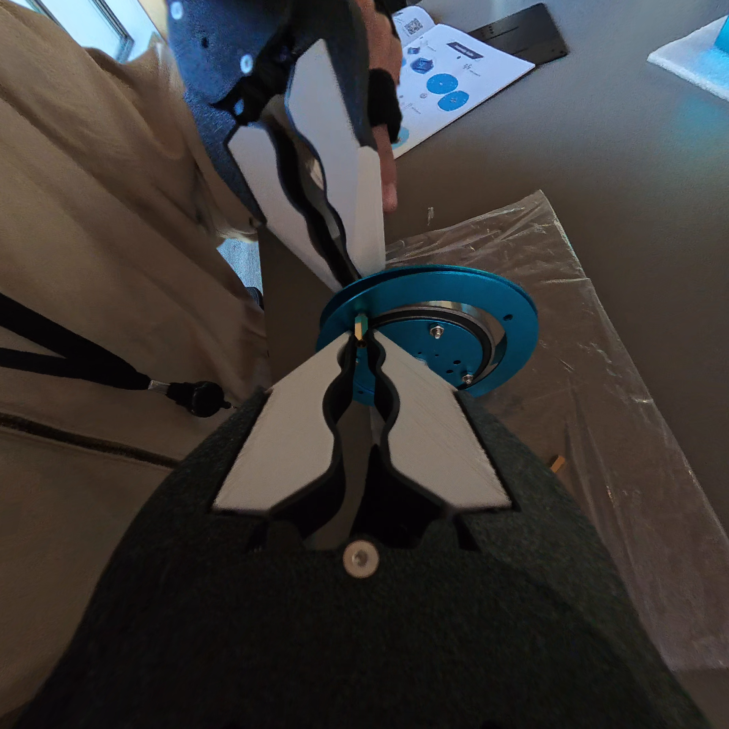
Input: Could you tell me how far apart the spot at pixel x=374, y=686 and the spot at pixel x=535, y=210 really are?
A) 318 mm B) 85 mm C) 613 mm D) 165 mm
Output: A)
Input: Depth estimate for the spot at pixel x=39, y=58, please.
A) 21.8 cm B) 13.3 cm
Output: A)
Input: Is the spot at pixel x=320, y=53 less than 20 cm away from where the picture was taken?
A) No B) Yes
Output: B)
